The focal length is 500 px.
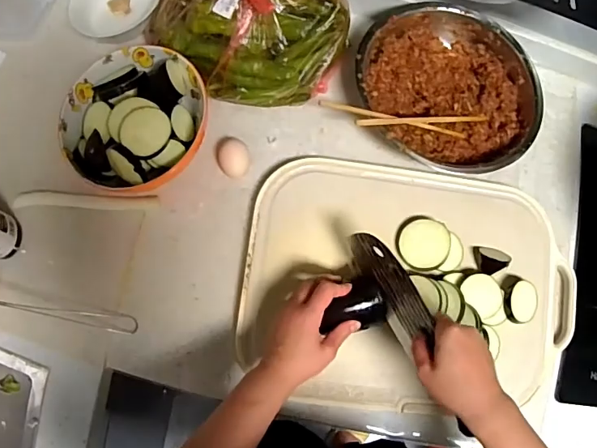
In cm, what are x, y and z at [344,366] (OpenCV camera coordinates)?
(5.5, 17.4, 59.3)

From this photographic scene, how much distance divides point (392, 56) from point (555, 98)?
28.2 cm

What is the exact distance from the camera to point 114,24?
2.341 ft

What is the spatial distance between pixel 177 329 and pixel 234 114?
0.312 metres

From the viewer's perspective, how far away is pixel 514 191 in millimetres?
659

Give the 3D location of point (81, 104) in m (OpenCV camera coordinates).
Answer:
(-0.297, -0.163, 0.623)

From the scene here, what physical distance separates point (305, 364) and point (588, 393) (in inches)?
17.23

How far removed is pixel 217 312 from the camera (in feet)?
2.082

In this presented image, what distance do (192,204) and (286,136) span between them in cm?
15.9

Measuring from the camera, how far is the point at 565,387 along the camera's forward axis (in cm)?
60.9

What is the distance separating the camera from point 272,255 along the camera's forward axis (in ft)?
2.064

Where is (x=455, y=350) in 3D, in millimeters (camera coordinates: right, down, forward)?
(142, 114, 427)

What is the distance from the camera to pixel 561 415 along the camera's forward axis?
59.6 cm

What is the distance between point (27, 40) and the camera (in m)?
0.722

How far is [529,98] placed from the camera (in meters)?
0.648

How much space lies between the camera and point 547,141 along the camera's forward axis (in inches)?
27.37
